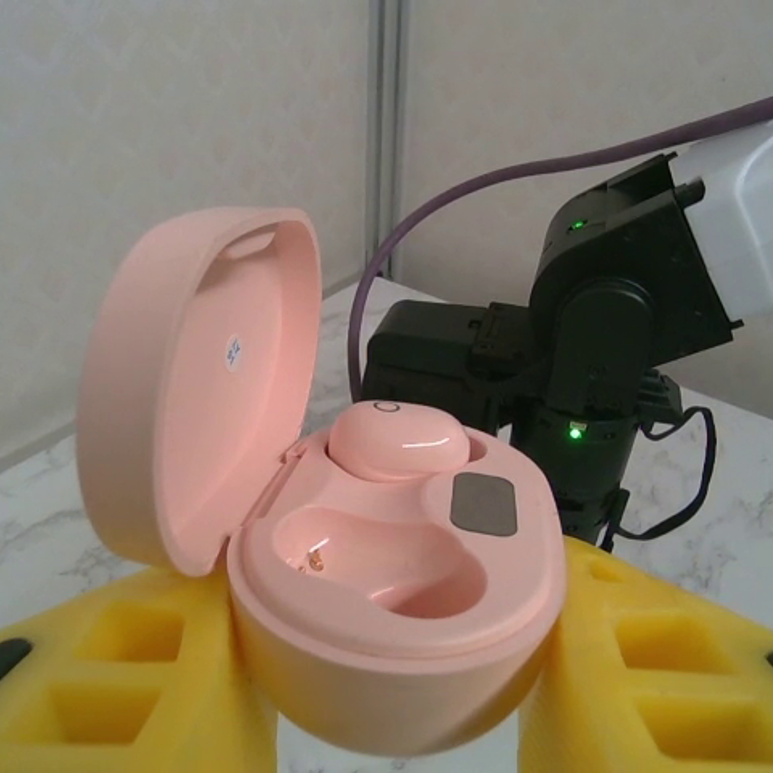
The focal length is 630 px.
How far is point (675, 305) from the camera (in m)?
0.229
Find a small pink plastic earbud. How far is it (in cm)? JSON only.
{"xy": [382, 442], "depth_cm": 9.2}
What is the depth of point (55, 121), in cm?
47.2
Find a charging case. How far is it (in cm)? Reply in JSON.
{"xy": [335, 556], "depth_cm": 7.7}
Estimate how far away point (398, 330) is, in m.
0.291
